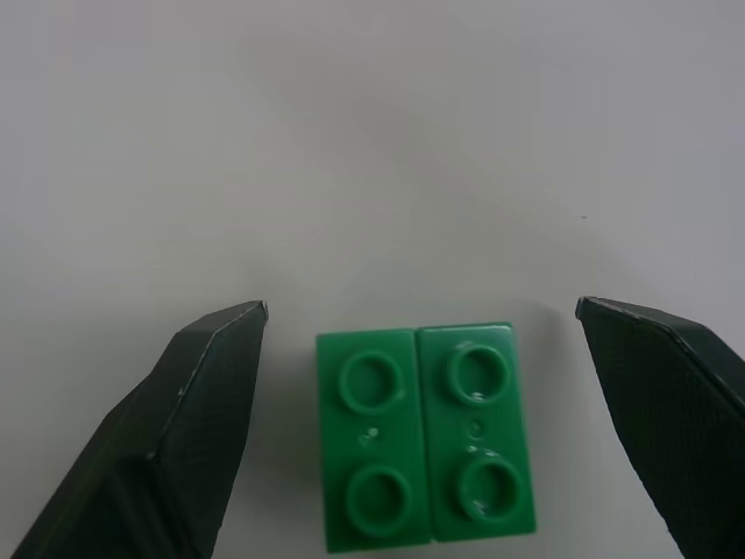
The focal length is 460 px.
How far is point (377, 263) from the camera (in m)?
0.11
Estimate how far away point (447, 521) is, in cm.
7.4
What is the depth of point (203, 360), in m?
0.07
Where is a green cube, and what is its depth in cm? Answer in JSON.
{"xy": [376, 500], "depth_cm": 7.4}
